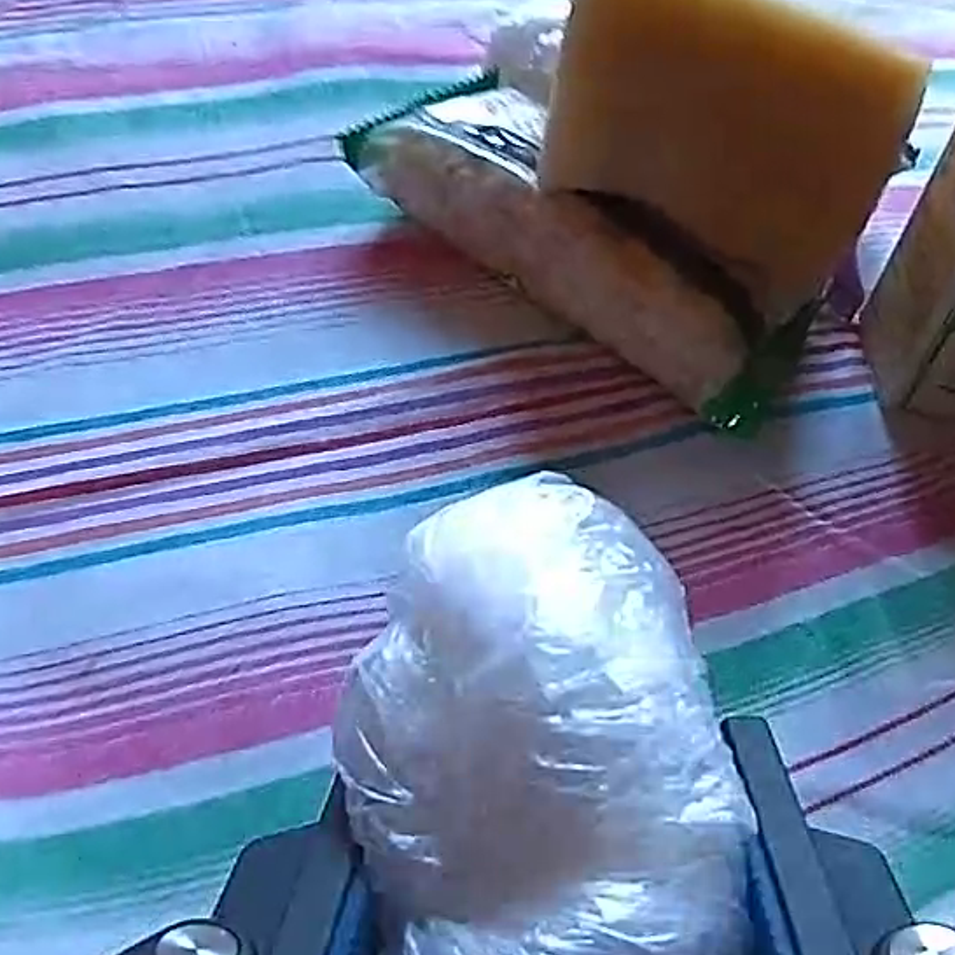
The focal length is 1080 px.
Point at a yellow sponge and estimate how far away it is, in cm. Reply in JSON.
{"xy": [752, 119], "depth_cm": 18.6}
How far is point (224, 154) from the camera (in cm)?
24.4
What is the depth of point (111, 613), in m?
0.163
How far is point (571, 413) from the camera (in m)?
0.215
